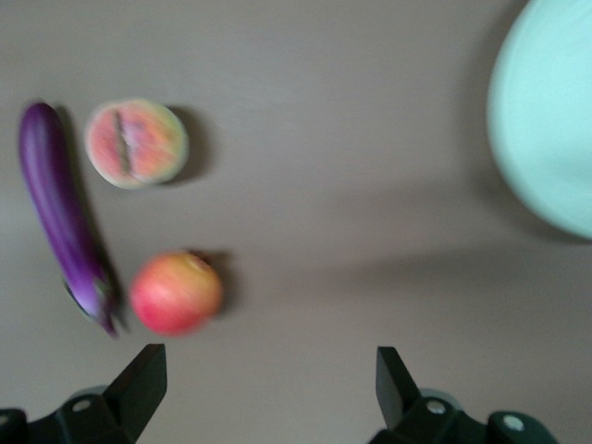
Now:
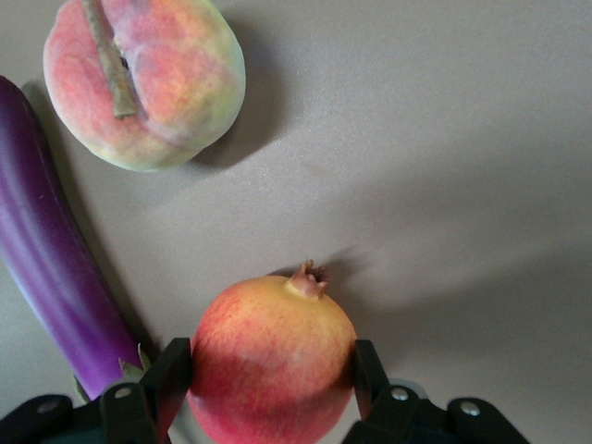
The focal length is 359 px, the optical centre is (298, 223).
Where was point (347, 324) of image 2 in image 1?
[212, 279]
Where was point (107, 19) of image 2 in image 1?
[124, 128]
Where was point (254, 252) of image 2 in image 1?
[178, 234]
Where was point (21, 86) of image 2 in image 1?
[55, 107]
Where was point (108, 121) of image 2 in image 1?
[116, 171]
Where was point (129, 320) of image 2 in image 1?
[99, 255]
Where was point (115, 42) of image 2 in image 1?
[126, 138]
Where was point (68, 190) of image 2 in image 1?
[74, 174]
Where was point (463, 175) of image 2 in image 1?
[283, 222]
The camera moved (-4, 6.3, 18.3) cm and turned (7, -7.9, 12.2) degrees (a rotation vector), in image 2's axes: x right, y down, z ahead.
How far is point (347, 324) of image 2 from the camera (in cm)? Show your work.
Same point in image 1: (212, 279)
Lens distortion: small
Without the rotation = (212, 279) rotated by (-7, 7.9, -12.2) degrees = (279, 335)
Shift in x = 279 - 347 = -68 px
Pixels from centre = 279 - 298 = -19 px
Depth = (focal length * move right - pixels from centre * move ahead) / shift = (359 * (-4) - (-19) * 18.3) / (-68) = (-1436 - (-347.7)) / (-68) = -1088.3 / (-68) = 16.0 cm
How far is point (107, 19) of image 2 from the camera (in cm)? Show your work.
Same point in image 1: (124, 128)
Lens distortion: small
Without the rotation = (124, 128) rotated by (-7, 7.9, -12.2) degrees = (174, 208)
Shift in y = 208 - 19 = 189 px
Pixels from centre = 208 - 223 = -15 px
Depth = (focal length * move down - pixels from centre * move ahead) / shift = (359 * 6.3 - (-15) * 18.3) / 189 = (2261.7 - (-274.5)) / 189 = 2536.2 / 189 = 13.4 cm
